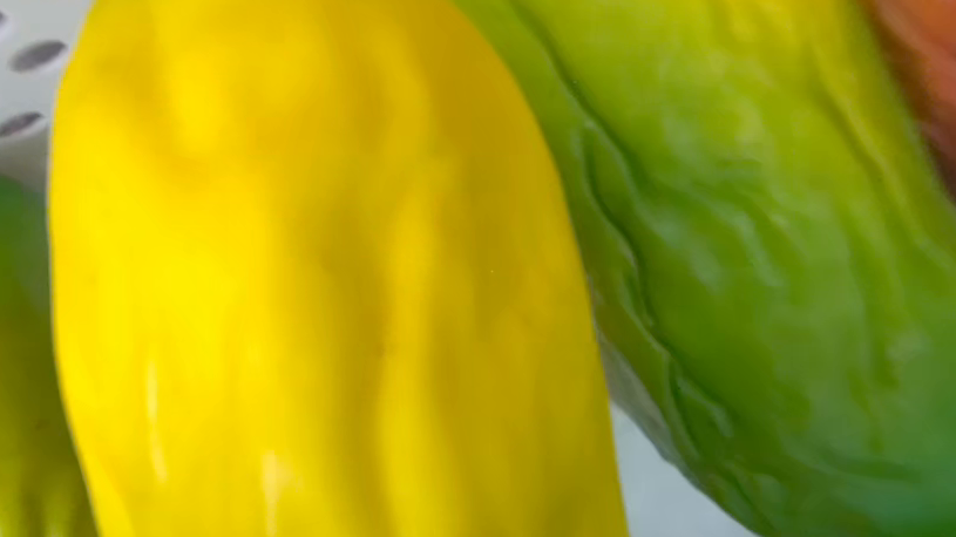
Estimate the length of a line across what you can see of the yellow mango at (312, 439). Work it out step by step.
Actual size ~ 4.7 cm
Opposite edges: (87, 481), (603, 387)
Apparent size = sqrt((603 - 87)**2 + (481 - 387)**2) = 524 px
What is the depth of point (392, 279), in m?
0.065
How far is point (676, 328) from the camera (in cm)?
9.6
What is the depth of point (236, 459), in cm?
6.2
